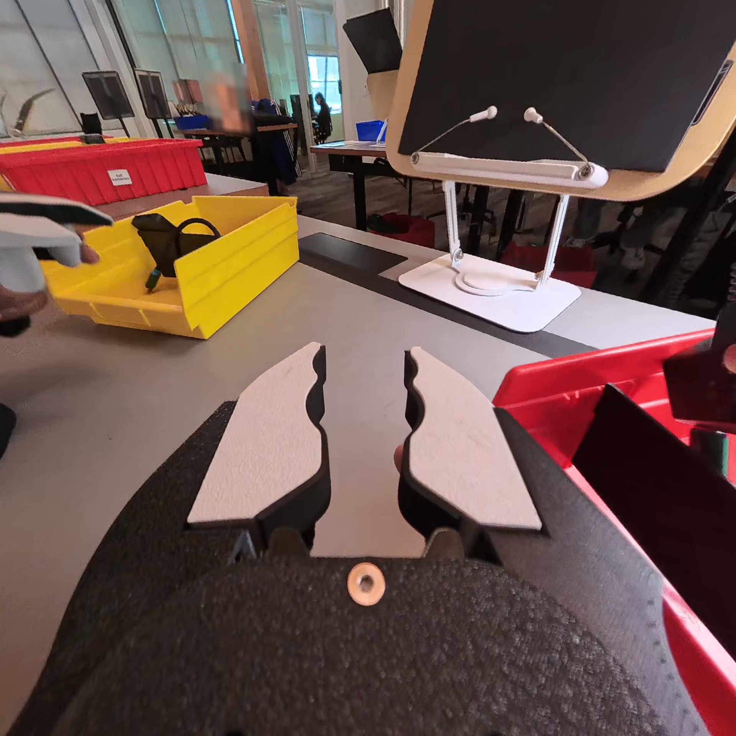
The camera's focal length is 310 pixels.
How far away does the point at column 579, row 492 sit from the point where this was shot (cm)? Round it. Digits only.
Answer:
7
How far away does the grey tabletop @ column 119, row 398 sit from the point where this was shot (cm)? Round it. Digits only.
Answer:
31
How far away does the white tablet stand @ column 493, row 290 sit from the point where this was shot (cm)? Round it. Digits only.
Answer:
43
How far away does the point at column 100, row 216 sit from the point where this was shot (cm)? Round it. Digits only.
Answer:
26
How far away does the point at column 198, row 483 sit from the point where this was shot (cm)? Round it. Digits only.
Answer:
7
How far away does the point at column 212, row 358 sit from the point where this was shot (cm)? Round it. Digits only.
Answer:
36
